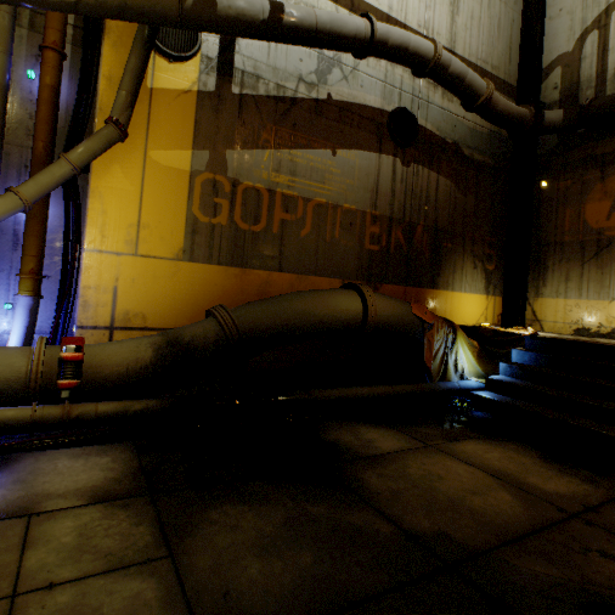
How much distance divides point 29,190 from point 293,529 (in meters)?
4.66

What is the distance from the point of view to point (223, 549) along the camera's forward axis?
8.06 feet

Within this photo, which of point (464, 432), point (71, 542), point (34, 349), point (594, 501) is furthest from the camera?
point (464, 432)

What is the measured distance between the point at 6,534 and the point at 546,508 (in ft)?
12.8

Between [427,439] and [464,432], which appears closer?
[427,439]

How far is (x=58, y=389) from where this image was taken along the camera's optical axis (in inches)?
151

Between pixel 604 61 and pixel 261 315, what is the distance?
9.56 m

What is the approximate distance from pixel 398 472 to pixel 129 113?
5.40 meters

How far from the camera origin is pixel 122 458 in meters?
3.54

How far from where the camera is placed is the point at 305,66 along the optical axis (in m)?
6.71

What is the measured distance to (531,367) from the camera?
6.43 m

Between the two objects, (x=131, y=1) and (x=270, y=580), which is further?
(x=131, y=1)

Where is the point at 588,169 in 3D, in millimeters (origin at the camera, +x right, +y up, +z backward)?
(6269, 3106, -8584)

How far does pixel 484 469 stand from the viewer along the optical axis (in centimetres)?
401

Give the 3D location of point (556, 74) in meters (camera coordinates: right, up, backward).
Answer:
(6.05, 5.70, -9.22)

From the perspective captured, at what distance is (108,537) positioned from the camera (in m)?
2.47

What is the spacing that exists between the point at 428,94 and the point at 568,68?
3.76 meters

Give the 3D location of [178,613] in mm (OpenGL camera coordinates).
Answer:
(-630, -1473, -1971)

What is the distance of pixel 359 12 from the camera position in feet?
23.7

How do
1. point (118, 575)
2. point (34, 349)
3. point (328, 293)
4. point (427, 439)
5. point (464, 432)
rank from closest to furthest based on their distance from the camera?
point (118, 575), point (34, 349), point (427, 439), point (464, 432), point (328, 293)

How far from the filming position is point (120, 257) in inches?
215

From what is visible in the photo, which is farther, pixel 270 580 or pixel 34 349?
pixel 34 349

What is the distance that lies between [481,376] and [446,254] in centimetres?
286
